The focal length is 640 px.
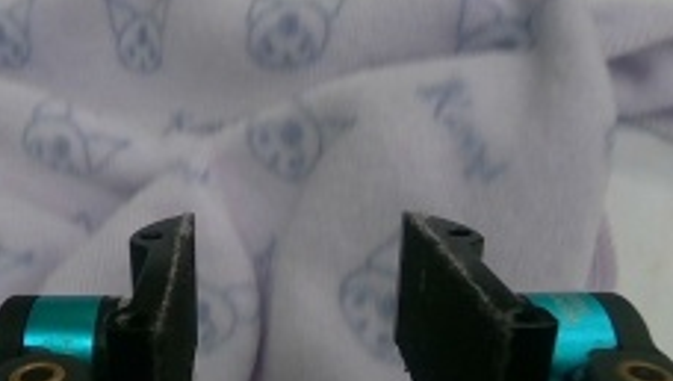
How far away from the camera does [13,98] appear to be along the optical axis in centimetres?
15.9

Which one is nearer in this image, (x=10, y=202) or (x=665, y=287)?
(x=10, y=202)

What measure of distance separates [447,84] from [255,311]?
6.2 cm

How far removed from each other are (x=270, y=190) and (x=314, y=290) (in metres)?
0.026

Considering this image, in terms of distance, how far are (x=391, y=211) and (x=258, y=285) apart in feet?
0.107

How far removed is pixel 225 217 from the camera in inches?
5.59

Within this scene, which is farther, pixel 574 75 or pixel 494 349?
pixel 574 75

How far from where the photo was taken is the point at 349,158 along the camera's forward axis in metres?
0.136

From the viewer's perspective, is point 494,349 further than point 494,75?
No

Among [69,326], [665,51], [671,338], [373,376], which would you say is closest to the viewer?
[69,326]

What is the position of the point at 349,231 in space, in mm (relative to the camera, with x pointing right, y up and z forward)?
(2, -9, 132)

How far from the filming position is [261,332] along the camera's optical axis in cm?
13.2

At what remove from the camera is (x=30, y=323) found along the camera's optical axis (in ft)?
0.239

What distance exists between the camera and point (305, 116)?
5.58 inches

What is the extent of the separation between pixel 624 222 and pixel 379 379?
0.111 metres

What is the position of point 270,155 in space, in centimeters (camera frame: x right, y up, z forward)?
(-1.5, 0.8, 14.3)

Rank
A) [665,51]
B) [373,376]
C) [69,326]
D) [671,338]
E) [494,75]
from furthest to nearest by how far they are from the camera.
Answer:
[665,51], [671,338], [494,75], [373,376], [69,326]

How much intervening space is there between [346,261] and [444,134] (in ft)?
0.105

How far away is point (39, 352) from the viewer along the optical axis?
6.8cm

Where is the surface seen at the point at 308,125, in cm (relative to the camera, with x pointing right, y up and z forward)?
(-0.7, 1.4, 14.1)

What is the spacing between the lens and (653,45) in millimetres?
206

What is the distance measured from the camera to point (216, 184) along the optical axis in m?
0.144

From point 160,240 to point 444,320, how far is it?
40mm
